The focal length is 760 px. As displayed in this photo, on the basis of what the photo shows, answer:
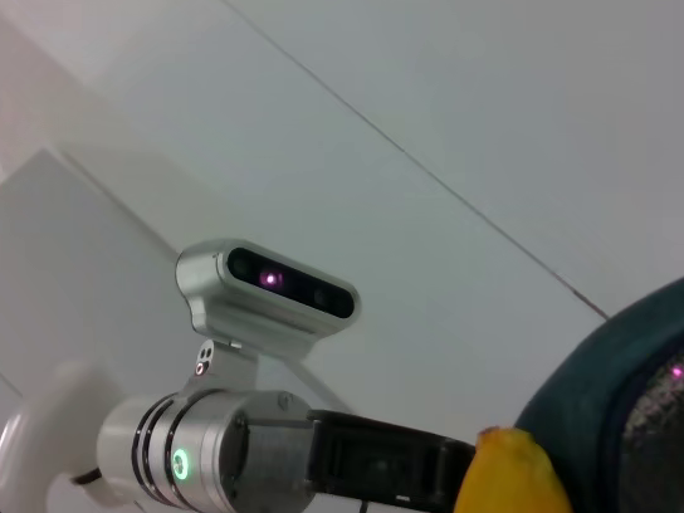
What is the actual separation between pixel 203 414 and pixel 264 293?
6.2 cm

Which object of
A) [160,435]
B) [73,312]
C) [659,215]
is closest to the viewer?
[160,435]

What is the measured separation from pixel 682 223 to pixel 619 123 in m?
0.083

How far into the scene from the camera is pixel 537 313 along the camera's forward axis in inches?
26.70

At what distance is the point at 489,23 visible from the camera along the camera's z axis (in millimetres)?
493

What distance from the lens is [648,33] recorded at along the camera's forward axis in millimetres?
431

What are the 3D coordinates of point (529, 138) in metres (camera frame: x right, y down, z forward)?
(0.133, -0.083, 0.542)

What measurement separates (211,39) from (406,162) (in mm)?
222

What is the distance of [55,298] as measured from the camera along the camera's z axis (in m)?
1.192

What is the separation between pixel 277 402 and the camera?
0.318 meters

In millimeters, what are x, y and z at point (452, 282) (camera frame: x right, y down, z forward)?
(105, 25, 730)

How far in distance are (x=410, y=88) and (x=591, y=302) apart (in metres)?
0.227

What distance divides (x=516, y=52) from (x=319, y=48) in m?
0.180

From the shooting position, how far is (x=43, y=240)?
3.988ft

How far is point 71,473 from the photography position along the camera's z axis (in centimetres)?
40.8

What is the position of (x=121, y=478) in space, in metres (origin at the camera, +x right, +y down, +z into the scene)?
(-0.104, 0.105, 0.361)

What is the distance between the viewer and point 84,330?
1183mm

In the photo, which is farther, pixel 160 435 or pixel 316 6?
pixel 316 6

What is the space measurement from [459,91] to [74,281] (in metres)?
0.838

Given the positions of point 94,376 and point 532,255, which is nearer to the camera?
point 94,376

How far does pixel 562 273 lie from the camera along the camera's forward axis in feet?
2.038

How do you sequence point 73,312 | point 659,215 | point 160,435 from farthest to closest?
1. point 73,312
2. point 659,215
3. point 160,435

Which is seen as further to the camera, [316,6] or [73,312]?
[73,312]
